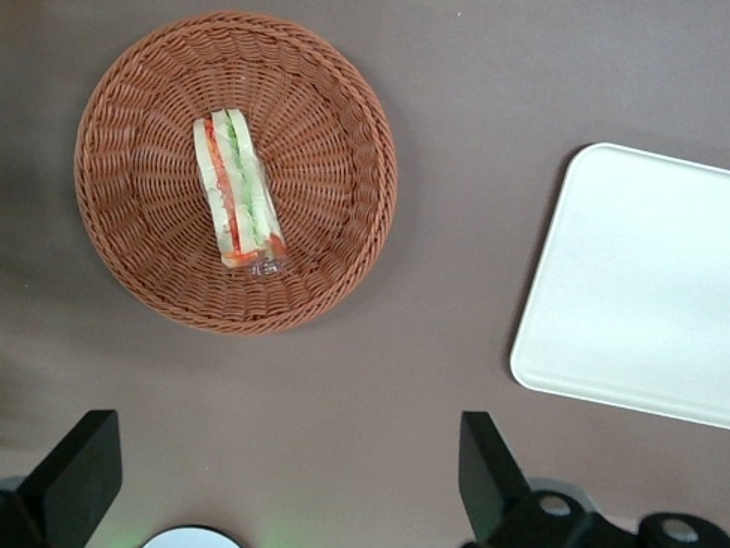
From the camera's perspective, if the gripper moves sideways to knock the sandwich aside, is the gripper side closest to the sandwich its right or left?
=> left
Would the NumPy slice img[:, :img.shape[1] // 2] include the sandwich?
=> yes
